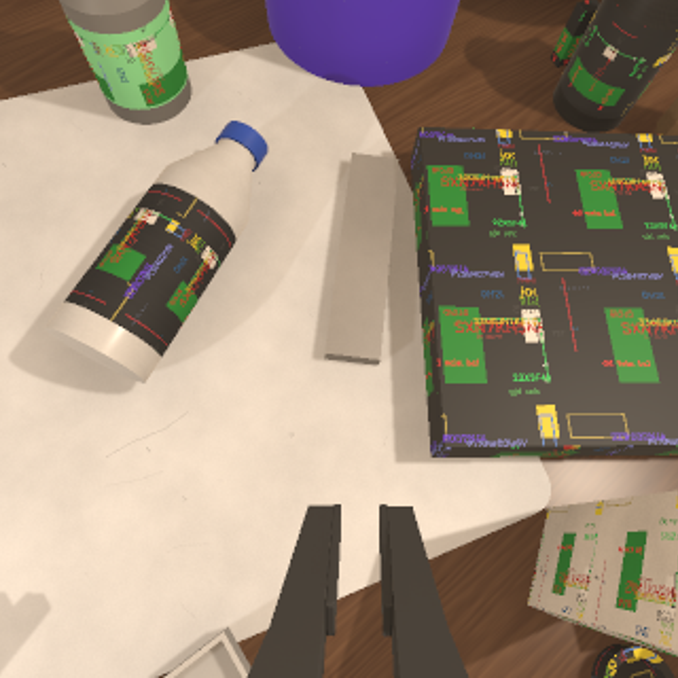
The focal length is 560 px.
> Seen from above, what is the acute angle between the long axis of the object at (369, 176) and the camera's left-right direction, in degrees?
83
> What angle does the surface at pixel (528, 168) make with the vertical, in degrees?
90
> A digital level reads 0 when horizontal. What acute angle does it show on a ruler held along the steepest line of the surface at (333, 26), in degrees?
89
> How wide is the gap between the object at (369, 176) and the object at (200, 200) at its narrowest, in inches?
2
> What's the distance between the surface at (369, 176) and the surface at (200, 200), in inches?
5
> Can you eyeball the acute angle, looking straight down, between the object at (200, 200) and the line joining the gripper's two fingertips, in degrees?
66
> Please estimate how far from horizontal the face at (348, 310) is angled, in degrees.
0
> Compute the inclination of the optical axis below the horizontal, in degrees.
71
